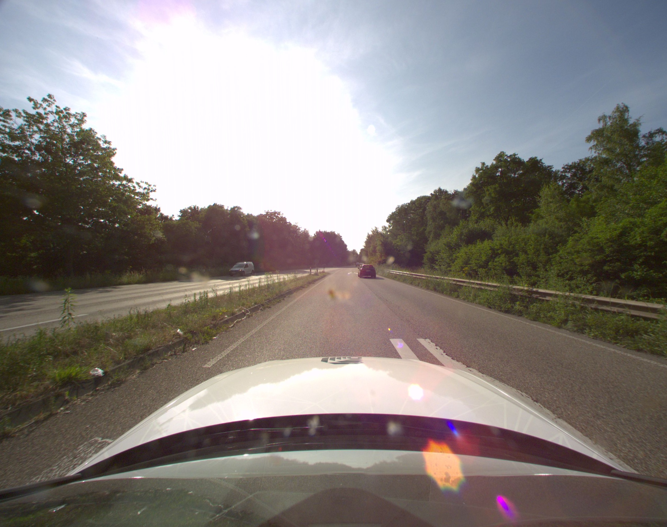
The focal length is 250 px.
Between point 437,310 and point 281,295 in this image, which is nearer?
point 437,310

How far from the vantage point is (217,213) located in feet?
143

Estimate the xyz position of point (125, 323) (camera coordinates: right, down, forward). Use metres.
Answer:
(-4.35, 1.24, 5.10)

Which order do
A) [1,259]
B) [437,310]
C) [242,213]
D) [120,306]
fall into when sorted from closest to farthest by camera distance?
[437,310] < [120,306] < [1,259] < [242,213]

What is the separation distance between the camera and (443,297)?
1147cm

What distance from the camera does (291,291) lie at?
524 inches

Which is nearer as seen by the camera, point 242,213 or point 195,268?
point 195,268

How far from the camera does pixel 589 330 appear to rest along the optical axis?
17.3 feet

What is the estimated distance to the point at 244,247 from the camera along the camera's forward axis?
4534 cm

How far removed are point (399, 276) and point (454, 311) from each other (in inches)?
574

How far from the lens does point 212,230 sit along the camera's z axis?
3915cm

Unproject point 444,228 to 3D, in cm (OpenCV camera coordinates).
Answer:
(1972, -613, 4635)

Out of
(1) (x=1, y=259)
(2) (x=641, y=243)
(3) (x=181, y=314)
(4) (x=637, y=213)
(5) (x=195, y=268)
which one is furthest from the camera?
(5) (x=195, y=268)

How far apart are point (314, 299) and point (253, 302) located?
3032 millimetres

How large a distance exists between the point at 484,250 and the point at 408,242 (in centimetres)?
5148

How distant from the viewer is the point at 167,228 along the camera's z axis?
34497 mm

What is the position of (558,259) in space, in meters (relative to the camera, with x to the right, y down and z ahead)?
(12.98, -0.16, 14.74)

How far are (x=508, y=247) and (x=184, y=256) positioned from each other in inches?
1475

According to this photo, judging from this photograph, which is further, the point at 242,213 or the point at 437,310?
the point at 242,213

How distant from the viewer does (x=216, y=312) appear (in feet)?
21.9

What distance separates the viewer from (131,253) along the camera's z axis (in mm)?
26023

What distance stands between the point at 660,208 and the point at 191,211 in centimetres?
5122

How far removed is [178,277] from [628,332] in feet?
97.8
